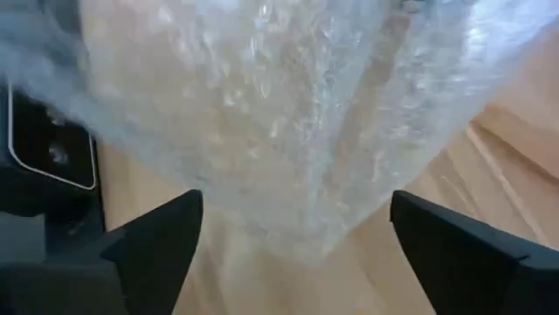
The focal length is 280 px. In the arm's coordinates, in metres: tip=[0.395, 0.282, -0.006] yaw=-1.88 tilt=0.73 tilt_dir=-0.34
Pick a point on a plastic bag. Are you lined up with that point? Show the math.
Plastic bag: at (292, 101)
Spot straight below the gripper: (302, 214)
Error right in the picture ≈ -0.004 m
Error up in the picture ≈ 0.058 m
Picture right, in the arm's axes = (cos(yaw), sin(yaw)) = (cos(-1.88), sin(-1.88)) = (-0.304, -0.953)
Picture up, in the arm's axes = (-sin(yaw), cos(yaw)) = (0.953, -0.304)
Move = error right × picture right + error up × picture up = -0.004 × (-0.304, -0.953) + 0.058 × (0.953, -0.304) = (0.056, -0.014) m
Goal = tip + move = (0.395, 0.282) + (0.056, -0.014) = (0.451, 0.268) m
Distance to move = √(0.056² + (-0.014)²) = 0.058 m
Lined up (within 0.02 m)? 0.058 ≥ 0.02, so no
